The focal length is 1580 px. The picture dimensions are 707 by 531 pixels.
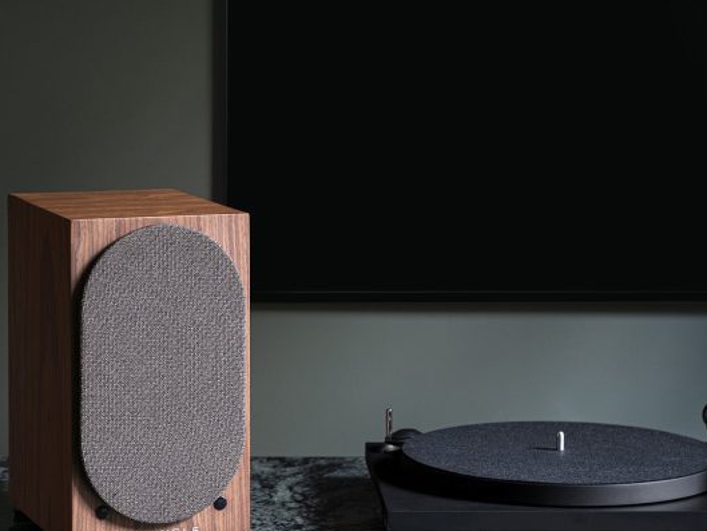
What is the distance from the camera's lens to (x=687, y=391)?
245cm

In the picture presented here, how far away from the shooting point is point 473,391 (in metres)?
2.44

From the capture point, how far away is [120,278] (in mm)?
1409

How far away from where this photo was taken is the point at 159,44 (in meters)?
2.35

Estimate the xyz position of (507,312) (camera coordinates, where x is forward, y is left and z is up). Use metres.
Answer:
(2.43, -0.23, -0.07)

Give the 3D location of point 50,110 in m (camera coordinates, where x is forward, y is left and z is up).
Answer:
(2.34, 0.45, 0.23)

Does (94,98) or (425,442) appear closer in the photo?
(425,442)

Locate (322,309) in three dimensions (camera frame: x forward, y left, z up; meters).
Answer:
(2.41, 0.05, -0.07)

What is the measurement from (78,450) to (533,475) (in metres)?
0.44

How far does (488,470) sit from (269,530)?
23 centimetres

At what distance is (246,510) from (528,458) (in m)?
0.30

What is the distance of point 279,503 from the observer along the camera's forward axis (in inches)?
65.5

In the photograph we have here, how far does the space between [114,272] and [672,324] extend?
125 cm

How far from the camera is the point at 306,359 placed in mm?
2415

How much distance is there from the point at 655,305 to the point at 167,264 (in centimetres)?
118

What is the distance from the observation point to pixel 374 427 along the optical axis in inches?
95.8

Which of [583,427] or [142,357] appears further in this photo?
[583,427]

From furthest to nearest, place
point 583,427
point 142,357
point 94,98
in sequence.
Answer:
point 94,98 → point 583,427 → point 142,357

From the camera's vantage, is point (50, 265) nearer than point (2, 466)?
Yes

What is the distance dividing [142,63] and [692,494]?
1.16 metres

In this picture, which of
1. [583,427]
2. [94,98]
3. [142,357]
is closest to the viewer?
[142,357]

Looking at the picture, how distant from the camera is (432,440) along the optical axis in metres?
1.66

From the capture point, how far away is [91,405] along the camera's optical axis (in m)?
1.41
